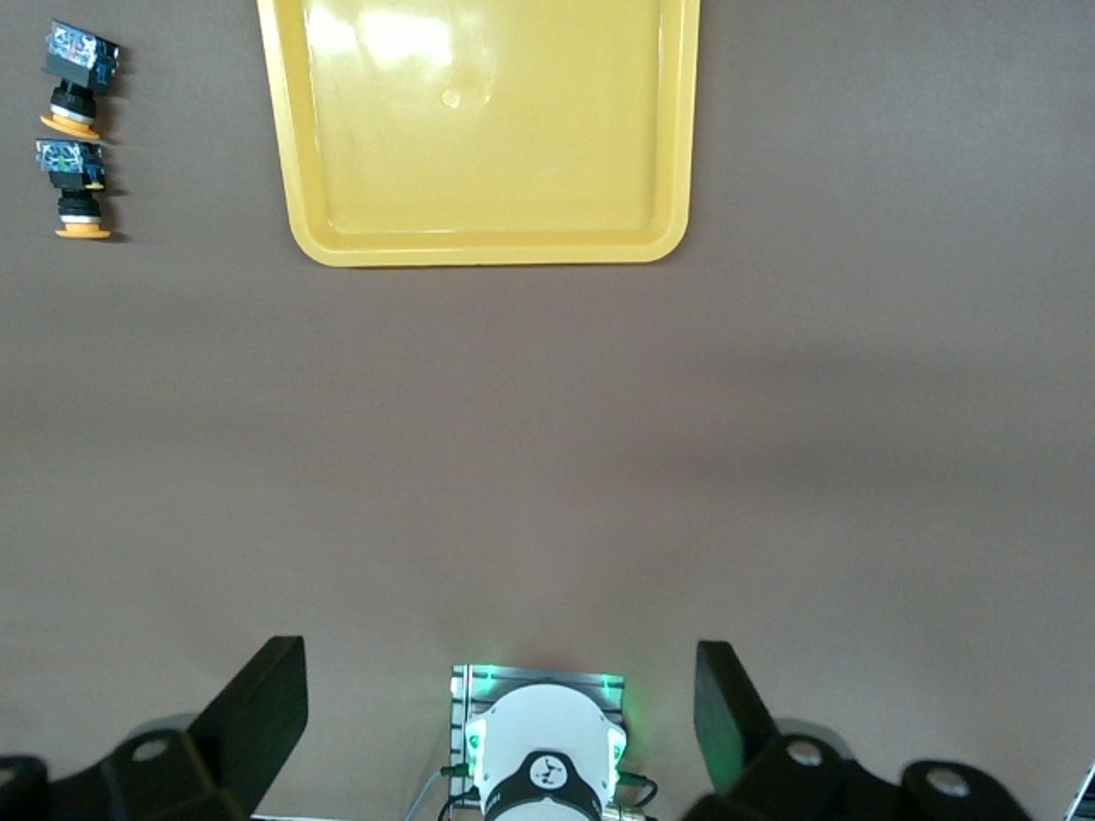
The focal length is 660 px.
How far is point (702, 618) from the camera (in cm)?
72.5
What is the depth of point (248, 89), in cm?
54.6
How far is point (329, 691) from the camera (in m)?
0.771
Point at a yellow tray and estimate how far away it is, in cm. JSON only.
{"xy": [457, 132], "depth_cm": 55.5}
